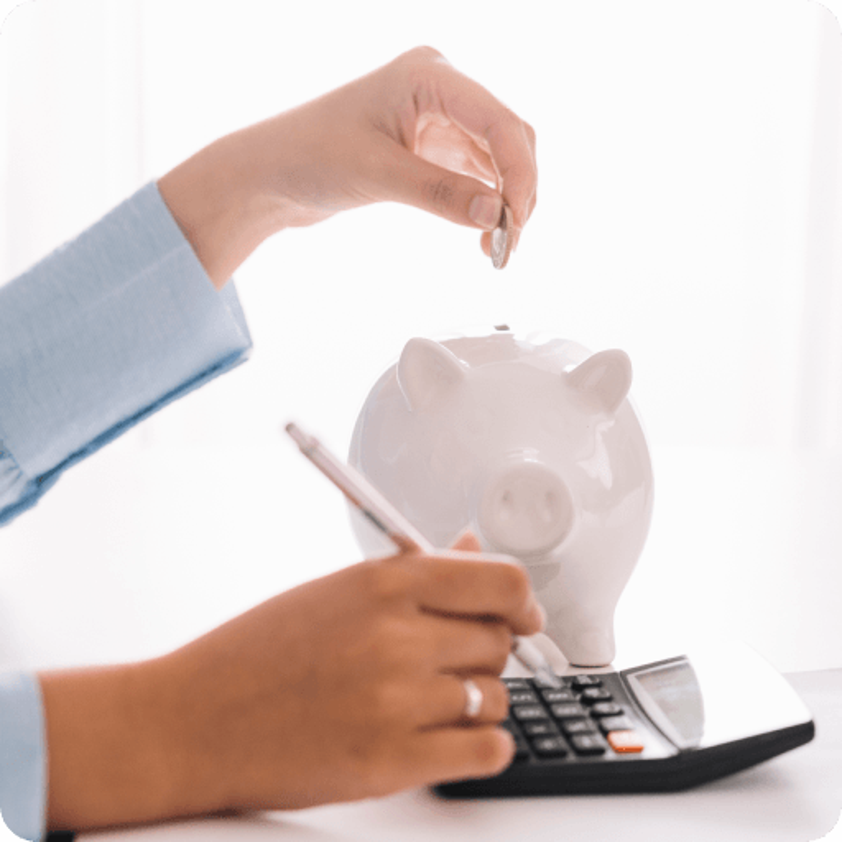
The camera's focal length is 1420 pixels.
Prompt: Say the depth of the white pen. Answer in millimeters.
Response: 430

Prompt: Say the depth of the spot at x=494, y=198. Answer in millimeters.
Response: 631

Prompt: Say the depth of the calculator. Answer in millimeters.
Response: 478

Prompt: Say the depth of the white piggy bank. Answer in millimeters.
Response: 533

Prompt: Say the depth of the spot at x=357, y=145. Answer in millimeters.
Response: 669

